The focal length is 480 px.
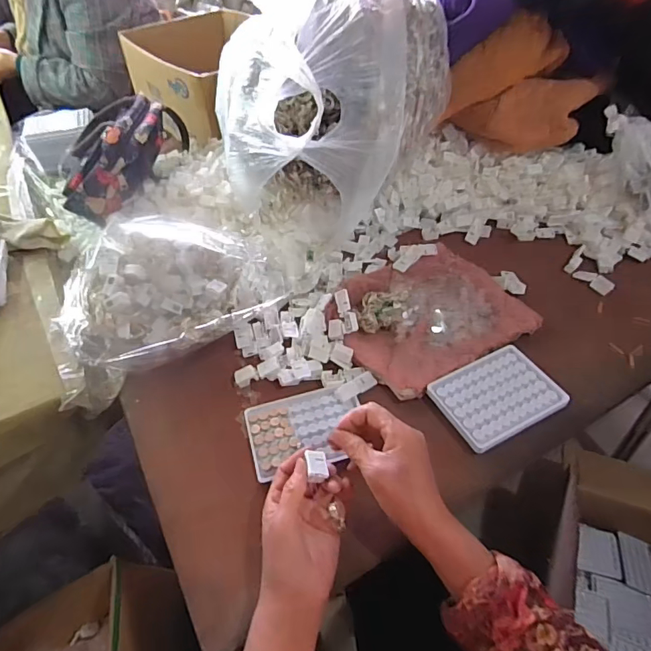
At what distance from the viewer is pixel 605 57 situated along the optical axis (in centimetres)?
84.3

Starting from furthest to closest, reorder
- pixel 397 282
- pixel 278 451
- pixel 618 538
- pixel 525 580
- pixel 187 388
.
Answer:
pixel 618 538
pixel 397 282
pixel 187 388
pixel 278 451
pixel 525 580

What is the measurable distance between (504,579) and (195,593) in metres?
0.263

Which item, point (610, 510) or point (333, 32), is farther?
point (610, 510)

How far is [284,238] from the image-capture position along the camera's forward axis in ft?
2.350

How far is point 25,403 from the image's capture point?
52.3 centimetres

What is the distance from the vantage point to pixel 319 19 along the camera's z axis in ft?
2.106

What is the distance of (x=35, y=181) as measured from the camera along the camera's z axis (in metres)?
0.901

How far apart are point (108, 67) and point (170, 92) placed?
1.158ft

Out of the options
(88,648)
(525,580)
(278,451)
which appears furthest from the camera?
(88,648)

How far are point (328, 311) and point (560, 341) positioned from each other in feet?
1.002

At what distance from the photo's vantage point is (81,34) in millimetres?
1153

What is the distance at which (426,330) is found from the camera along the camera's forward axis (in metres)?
0.615

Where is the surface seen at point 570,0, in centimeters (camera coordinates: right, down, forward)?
(37.0, -49.1, 71.8)

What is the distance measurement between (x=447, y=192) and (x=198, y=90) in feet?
1.597

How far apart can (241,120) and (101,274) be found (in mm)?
288

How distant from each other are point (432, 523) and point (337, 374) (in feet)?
0.750

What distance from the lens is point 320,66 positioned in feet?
1.970

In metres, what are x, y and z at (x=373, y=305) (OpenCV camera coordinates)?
(0.063, -0.027, 0.624)

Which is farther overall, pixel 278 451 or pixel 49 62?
pixel 49 62

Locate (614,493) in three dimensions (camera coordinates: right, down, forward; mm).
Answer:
(730, 426, 1202)

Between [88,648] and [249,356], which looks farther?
[88,648]

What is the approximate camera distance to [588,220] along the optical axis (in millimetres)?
731
